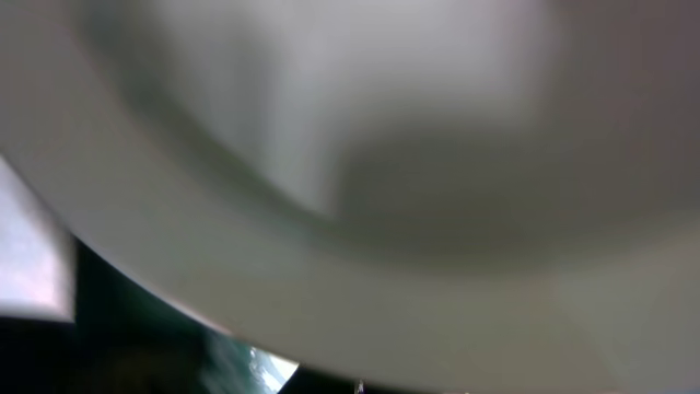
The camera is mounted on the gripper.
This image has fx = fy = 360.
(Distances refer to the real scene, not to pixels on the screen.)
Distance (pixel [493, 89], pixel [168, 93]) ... 0.099 m
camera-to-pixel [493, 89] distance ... 0.092 m
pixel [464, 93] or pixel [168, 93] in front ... pixel [464, 93]
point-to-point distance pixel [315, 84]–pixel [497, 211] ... 0.062 m
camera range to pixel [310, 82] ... 0.103 m
